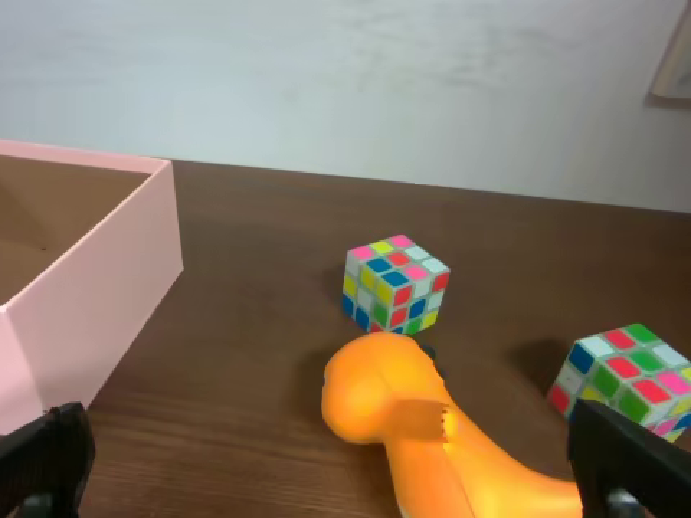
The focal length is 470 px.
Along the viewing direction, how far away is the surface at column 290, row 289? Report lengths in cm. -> 40.3 centimeters.
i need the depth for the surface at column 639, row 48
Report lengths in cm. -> 53.0 centimeters.
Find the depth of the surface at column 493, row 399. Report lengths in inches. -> 12.8 inches.
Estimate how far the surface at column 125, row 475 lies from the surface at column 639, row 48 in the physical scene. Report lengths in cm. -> 63.3 centimeters.
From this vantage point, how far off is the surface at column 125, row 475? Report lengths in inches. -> 9.8 inches.
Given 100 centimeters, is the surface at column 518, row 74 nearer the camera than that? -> Yes.
